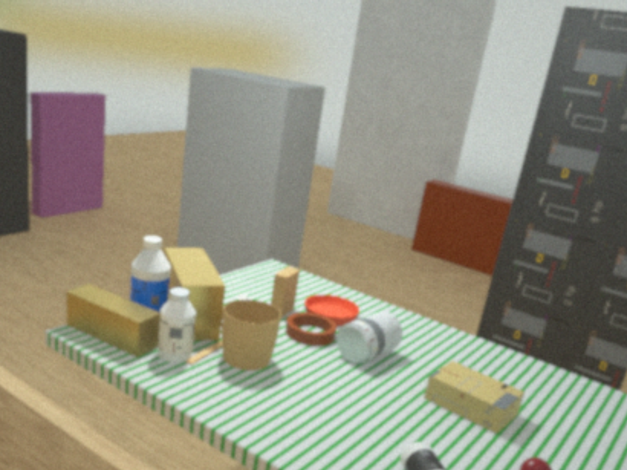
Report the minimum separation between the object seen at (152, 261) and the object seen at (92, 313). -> approximately 2.5 centimetres
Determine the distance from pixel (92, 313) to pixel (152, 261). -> approximately 13.6 centimetres
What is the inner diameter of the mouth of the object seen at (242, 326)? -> approximately 9.7 centimetres
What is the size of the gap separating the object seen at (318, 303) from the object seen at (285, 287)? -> approximately 1.9 centimetres
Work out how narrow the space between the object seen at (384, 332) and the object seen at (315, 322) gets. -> approximately 3.1 centimetres
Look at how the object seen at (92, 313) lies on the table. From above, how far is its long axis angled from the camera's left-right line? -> approximately 29°
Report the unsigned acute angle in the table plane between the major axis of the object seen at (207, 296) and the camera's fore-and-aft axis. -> approximately 24°
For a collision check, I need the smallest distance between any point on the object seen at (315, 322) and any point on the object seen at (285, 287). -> approximately 3.2 centimetres
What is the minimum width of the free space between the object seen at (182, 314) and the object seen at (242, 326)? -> approximately 4.6 centimetres
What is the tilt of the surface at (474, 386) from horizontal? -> approximately 1°
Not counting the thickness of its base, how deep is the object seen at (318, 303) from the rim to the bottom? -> approximately 1.8 centimetres
